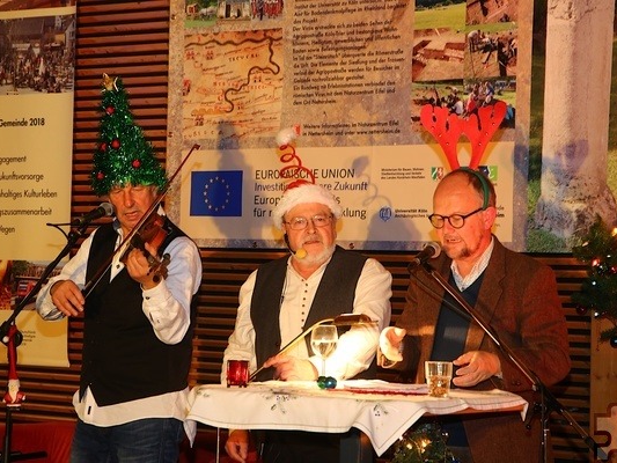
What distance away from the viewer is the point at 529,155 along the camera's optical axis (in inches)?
255

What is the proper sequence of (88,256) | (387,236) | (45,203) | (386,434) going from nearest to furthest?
(386,434) → (88,256) → (387,236) → (45,203)

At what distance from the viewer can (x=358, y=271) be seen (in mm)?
5290

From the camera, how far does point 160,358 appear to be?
17.3 feet

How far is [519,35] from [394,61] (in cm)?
79

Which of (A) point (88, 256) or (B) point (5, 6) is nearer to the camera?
(A) point (88, 256)

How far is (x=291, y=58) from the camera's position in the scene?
23.9ft

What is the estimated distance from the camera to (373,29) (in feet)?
23.0

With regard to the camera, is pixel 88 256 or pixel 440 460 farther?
pixel 88 256

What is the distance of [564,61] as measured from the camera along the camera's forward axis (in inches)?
252

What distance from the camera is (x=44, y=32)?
8142mm

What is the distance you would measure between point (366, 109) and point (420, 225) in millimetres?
798

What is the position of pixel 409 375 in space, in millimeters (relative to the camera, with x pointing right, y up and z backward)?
(443, -634, -5099)

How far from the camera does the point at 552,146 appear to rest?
21.0 ft

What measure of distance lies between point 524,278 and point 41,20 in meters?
4.70

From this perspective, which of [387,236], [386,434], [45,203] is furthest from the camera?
[45,203]

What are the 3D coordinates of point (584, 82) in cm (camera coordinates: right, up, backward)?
(151, 81, -635)

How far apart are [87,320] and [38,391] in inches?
114

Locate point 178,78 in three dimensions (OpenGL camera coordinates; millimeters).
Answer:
(-856, 1012, -7645)

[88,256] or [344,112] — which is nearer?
[88,256]

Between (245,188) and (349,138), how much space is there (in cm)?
77

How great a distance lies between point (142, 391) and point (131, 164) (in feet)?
3.60

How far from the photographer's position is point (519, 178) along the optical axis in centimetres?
649
